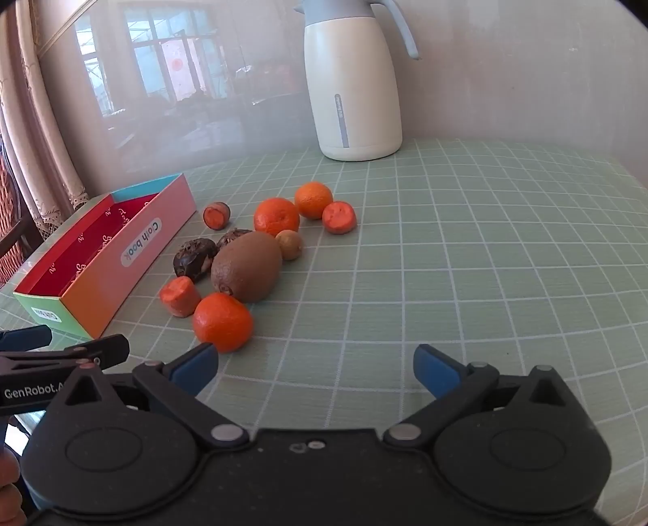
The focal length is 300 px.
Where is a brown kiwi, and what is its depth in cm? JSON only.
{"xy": [246, 269], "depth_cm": 20.0}
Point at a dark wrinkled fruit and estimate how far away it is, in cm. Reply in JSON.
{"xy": [192, 261], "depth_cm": 24.9}
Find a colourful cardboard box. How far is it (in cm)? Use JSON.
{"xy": [84, 278], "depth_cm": 21.2}
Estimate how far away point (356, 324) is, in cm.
19.4
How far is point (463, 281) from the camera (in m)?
0.203
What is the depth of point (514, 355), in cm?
14.8
